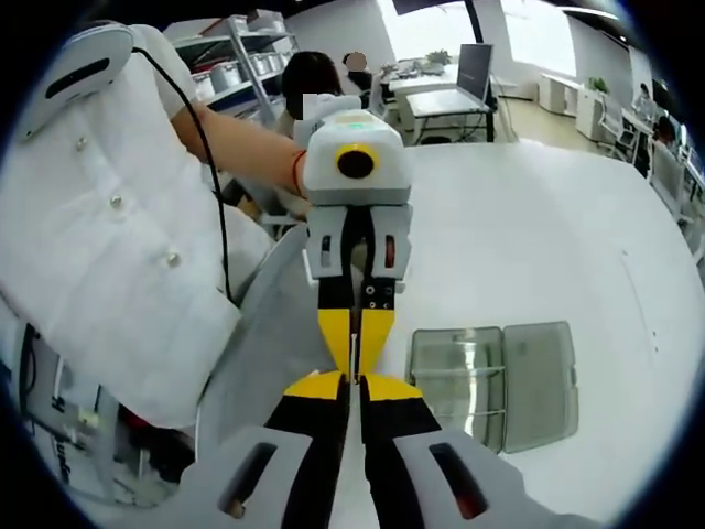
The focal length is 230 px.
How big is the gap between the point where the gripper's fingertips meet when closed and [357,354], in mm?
16

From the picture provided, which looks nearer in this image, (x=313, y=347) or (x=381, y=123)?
(x=381, y=123)

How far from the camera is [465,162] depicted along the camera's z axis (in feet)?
1.781

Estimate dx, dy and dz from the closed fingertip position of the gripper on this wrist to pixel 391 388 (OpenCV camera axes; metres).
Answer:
(0.012, -0.011, -0.035)

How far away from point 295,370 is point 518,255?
0.404 m

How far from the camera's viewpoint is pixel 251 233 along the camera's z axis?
0.284 meters

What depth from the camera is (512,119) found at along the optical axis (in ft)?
7.298

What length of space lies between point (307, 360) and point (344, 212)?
21.4cm

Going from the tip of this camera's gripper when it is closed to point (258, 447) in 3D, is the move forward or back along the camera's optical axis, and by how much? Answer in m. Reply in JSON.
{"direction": "back", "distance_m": 0.078}

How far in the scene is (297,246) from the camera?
315mm

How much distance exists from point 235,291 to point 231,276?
0.065ft

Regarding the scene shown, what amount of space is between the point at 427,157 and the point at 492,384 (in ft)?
1.982

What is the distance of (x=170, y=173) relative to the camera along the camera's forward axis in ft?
0.551

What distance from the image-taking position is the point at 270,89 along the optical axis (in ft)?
6.108

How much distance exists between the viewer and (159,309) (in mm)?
149

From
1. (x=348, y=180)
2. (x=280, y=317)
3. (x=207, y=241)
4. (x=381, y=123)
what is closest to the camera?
(x=381, y=123)

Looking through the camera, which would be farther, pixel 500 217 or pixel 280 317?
pixel 500 217

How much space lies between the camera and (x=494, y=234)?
380 millimetres

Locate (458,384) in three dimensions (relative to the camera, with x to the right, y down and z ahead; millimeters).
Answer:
(137, 149, 256)

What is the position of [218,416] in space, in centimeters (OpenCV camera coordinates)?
(-14.6, 15.8, 18.4)

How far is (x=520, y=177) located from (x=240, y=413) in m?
0.726

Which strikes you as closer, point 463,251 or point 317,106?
point 317,106

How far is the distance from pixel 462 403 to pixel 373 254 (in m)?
0.234

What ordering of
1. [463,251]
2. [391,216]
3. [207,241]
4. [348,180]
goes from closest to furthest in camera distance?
1. [348,180]
2. [391,216]
3. [207,241]
4. [463,251]

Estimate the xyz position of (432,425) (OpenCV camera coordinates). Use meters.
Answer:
(0.026, 0.051, 0.061)

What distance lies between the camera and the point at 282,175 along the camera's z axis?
0.262 metres

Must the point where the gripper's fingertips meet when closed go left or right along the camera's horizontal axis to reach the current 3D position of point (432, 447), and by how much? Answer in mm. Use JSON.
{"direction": "right", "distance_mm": 19}
